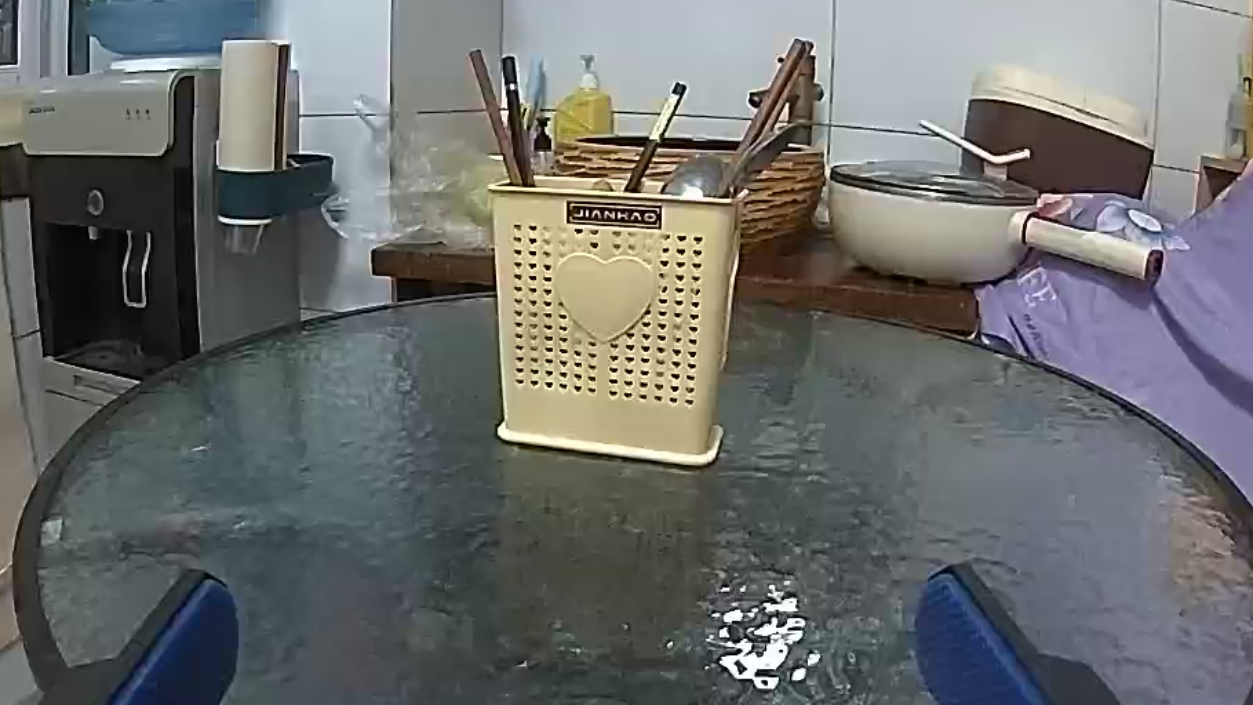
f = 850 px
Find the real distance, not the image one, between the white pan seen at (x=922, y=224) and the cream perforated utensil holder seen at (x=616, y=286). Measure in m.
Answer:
0.616
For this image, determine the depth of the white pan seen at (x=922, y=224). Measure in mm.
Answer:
940
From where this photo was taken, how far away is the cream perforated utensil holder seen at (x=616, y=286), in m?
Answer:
0.472
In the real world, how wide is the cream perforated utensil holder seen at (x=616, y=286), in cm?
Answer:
13.3
